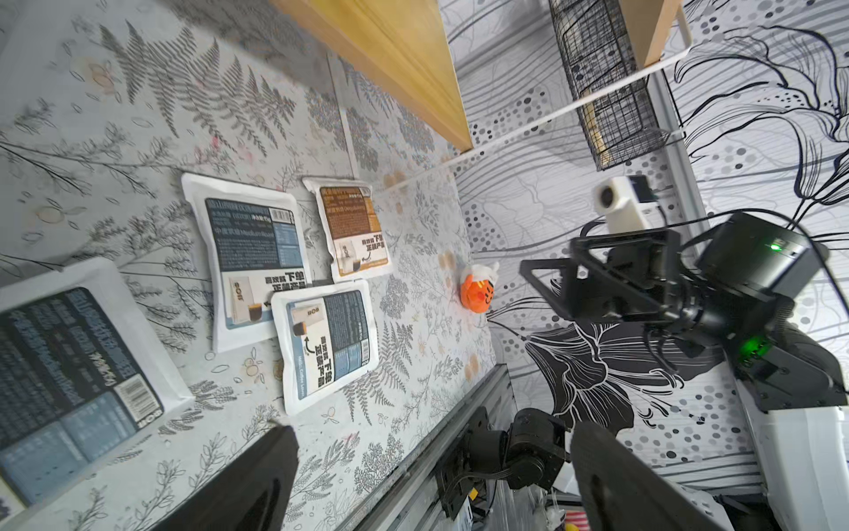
- Does the small orange toy have a width larger than 3.2 cm?
(A) Yes (B) No
- (A)
- What's the distance from my viewpoint to the small orange toy?
(A) 41.7 cm (B) 59.4 cm
- (B)
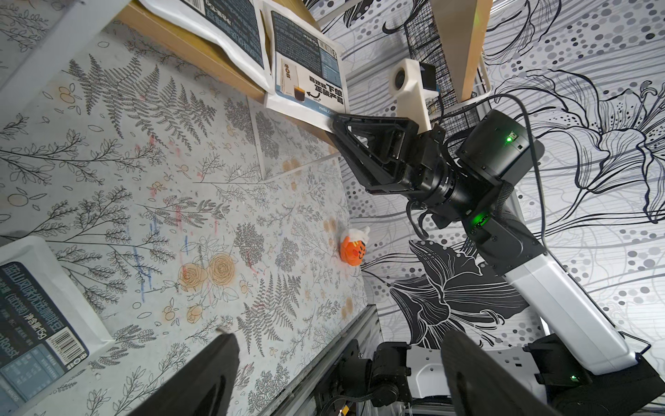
- What's the distance from my viewpoint to the small orange toy?
(A) 166.2 cm (B) 101.9 cm (C) 62.5 cm
- (C)
